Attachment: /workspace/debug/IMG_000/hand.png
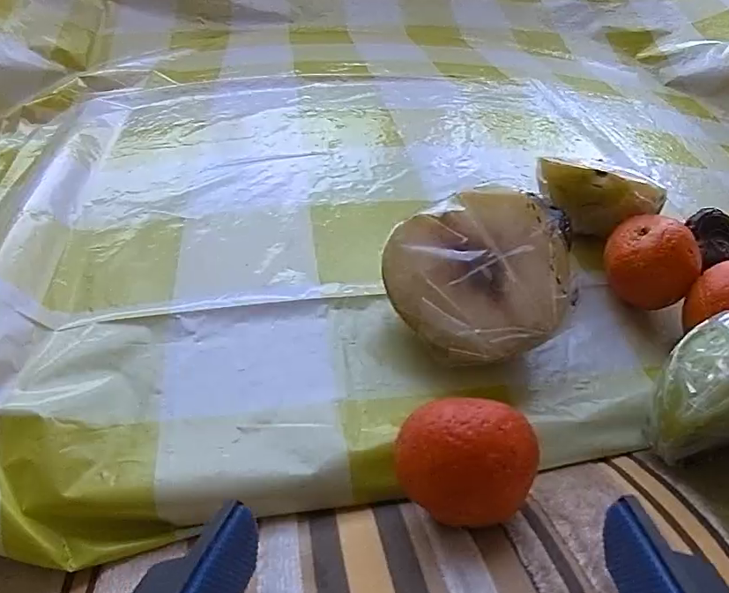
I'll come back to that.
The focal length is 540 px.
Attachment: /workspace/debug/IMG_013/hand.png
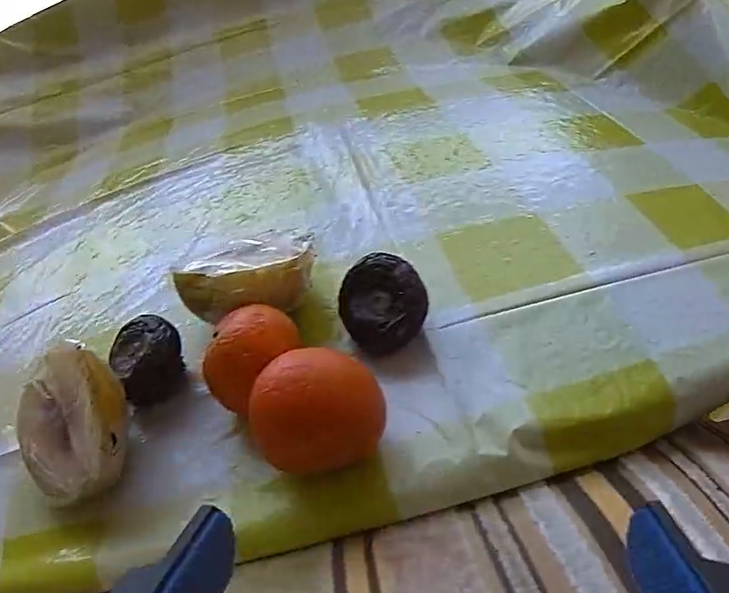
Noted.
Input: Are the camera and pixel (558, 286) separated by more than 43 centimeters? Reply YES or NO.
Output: NO
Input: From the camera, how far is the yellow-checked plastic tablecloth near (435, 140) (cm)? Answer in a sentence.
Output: That's 36.1 centimeters.
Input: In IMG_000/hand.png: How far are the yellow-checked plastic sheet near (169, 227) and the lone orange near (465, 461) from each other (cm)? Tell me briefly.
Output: Close to 17.2 centimeters.
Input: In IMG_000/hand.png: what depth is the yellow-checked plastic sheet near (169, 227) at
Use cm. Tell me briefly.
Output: About 23.3 centimeters.
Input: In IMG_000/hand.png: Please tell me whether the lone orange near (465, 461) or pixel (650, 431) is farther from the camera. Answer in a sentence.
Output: Pixel (650, 431) is further away.
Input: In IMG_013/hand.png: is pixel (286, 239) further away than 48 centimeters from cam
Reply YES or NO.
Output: NO
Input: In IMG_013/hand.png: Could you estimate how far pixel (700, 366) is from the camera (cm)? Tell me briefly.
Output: Roughly 18.6 centimeters from the viewpoint.
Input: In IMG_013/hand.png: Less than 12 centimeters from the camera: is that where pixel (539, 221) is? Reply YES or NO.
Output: NO
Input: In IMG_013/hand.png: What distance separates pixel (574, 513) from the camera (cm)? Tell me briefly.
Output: Approximately 15.7 centimeters.
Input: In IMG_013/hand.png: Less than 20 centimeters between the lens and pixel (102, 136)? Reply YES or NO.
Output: NO
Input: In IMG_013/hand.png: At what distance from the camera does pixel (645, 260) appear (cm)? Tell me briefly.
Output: 23.8 centimeters from the camera.
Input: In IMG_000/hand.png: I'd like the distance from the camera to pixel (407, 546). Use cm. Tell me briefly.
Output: Depth: 12.9 centimeters.
